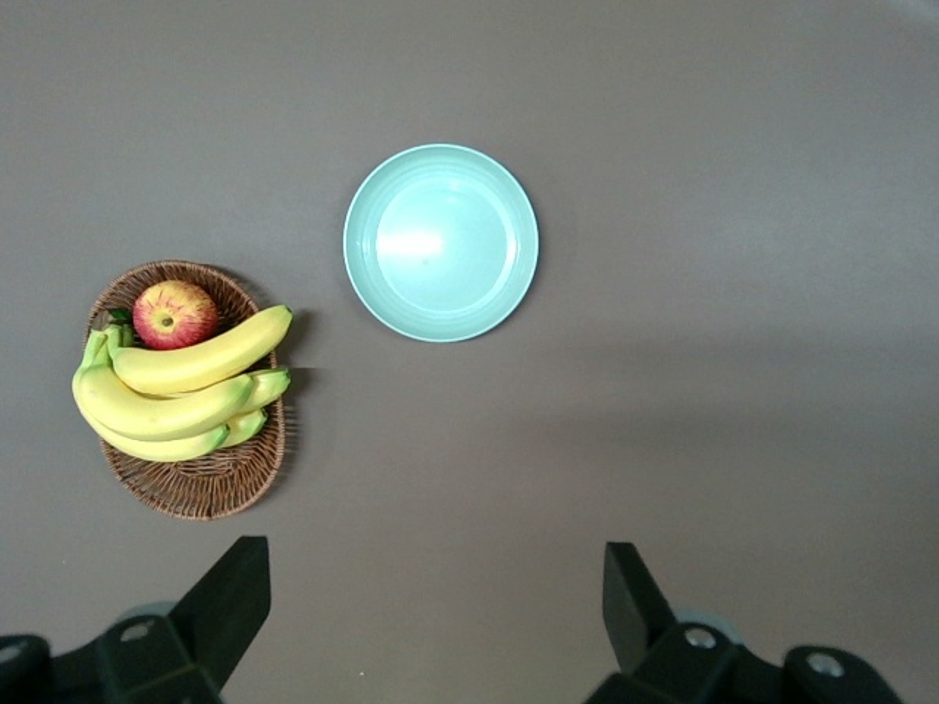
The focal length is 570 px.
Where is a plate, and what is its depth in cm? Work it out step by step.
Position in the image: (442, 228)
Edges: (440, 144), (440, 341)
Apparent span = 341 - 144 = 197 px
Physical span ≈ 19.7 cm
Depth = focal length · physical span / apparent span = 570 · 19.7 / 197 = 57.0 cm
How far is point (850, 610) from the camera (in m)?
0.646
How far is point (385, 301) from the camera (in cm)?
59.5
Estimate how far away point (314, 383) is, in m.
0.624
